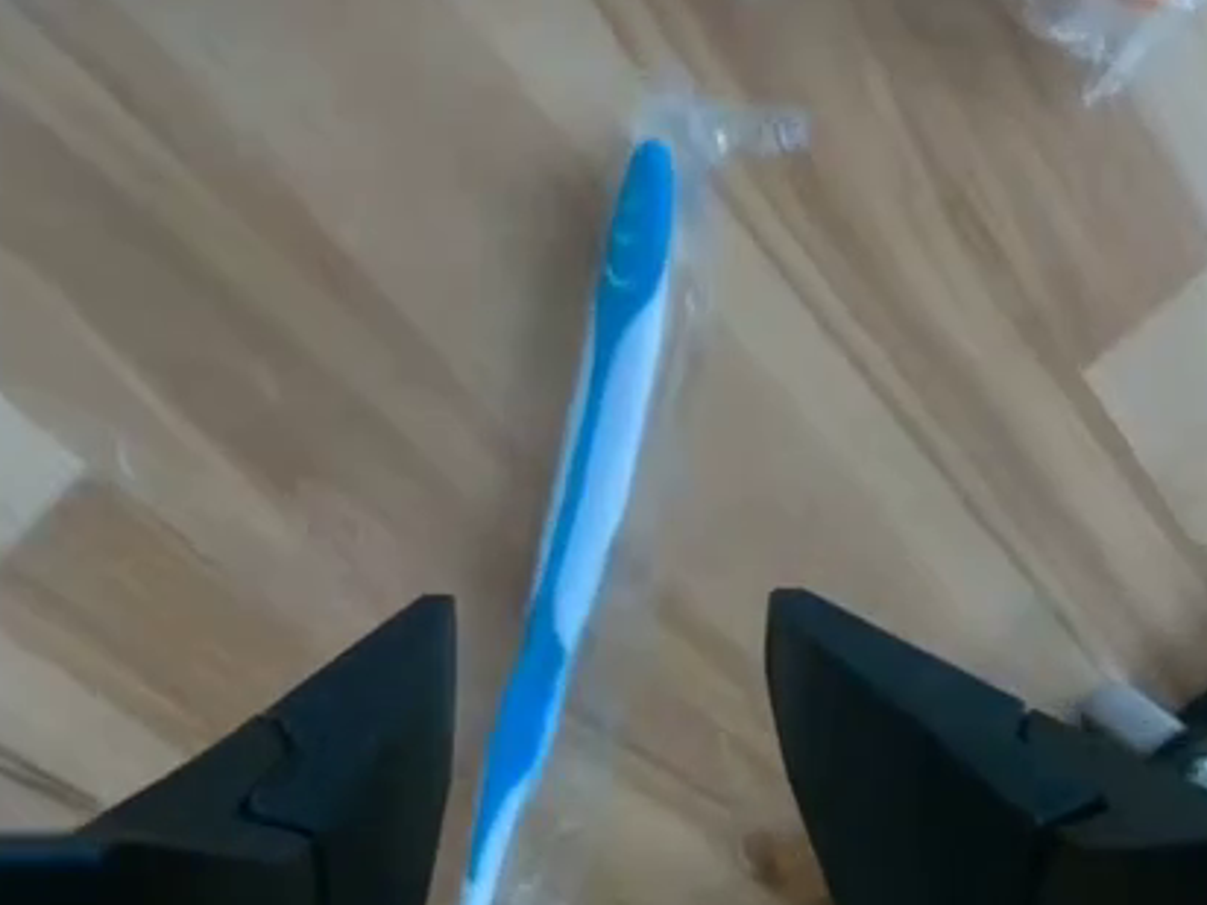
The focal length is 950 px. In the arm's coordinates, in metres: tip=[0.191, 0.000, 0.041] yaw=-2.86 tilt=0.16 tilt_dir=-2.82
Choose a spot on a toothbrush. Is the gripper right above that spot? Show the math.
Toothbrush: at (613, 402)
Spot straight below the gripper: (546, 450)
Error right in the image ≈ 0.012 m
Error up in the image ≈ 0.008 m
Image right, in the arm's axes = (cos(yaw), sin(yaw)) = (cos(-2.86), sin(-2.86)) = (-0.961, -0.278)
Image up, in the arm's axes = (-sin(yaw), cos(yaw)) = (0.278, -0.961)
Move = error right × image right + error up × image up = 0.012 × (-0.961, -0.278) + 0.008 × (0.278, -0.961) = (-0.009, -0.011) m
Target = tip + move = (0.191, 0.000) + (-0.009, -0.011) = (0.182, -0.011) m
Distance to move = √((-0.009)² + (-0.011)²) = 0.014 m
Lined up (within 0.02 m)? 0.014 < 0.02, so yes
